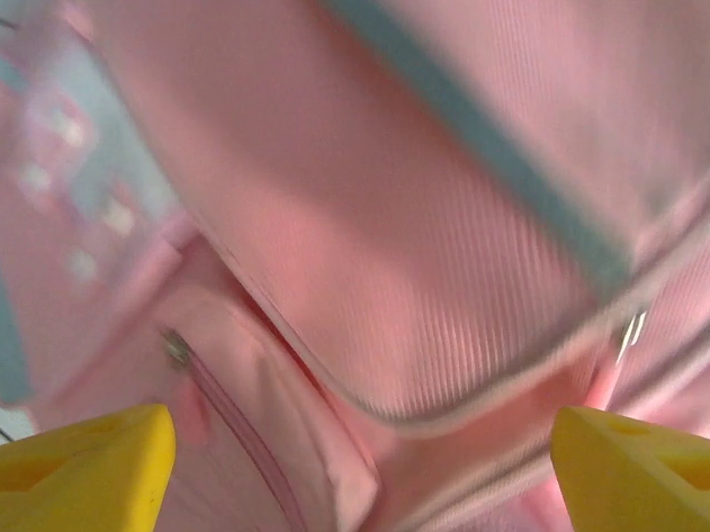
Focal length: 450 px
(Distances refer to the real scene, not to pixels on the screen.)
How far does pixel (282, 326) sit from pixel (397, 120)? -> Approx. 8.5 cm
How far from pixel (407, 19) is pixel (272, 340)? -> Approx. 12.5 cm
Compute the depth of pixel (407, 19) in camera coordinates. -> Approx. 14.6 cm
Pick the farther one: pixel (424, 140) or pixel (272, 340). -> Pixel (272, 340)
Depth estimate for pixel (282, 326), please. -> Approx. 16.8 cm
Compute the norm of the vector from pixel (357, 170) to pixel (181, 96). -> Approx. 7.9 cm
